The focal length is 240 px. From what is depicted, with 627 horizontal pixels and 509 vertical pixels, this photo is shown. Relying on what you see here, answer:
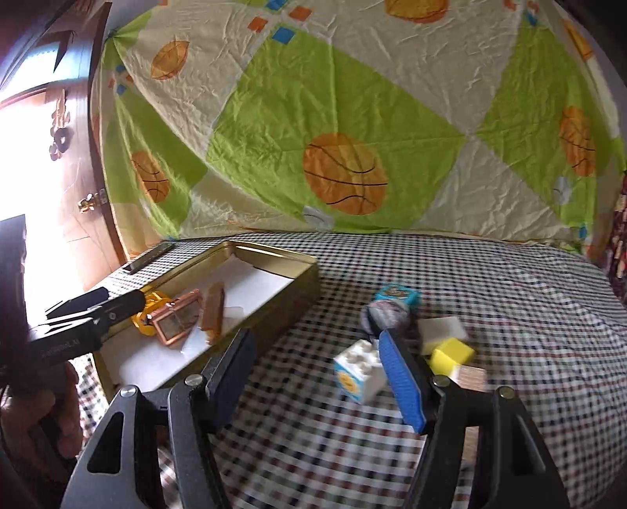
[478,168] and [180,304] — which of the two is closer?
[180,304]

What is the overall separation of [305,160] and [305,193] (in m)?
0.066

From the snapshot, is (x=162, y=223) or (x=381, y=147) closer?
(x=381, y=147)

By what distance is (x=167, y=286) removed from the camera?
0.317 meters

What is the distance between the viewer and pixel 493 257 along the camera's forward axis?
347 millimetres

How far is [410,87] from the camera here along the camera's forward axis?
0.994ft

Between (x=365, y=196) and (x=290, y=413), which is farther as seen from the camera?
(x=365, y=196)

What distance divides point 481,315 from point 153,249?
0.741 metres

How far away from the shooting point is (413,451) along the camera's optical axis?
0.420 ft

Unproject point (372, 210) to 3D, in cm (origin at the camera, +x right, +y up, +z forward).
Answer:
(10.6, 11.1, 43.8)

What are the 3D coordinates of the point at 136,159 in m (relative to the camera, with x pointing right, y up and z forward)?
(-0.496, 0.304, 0.478)

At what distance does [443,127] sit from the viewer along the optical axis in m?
0.324

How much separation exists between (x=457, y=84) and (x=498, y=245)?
0.317 m

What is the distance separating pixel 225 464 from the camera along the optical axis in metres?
0.128

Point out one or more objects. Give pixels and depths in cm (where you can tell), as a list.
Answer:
- checked worktop [510,294]: 26.3 cm
- blue block [396,296]
- yellow cube [451,354]: 17.2 cm

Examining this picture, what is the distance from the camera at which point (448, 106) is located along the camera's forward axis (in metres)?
0.300

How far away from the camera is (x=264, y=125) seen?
1.294ft

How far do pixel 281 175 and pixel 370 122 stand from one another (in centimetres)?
19.9
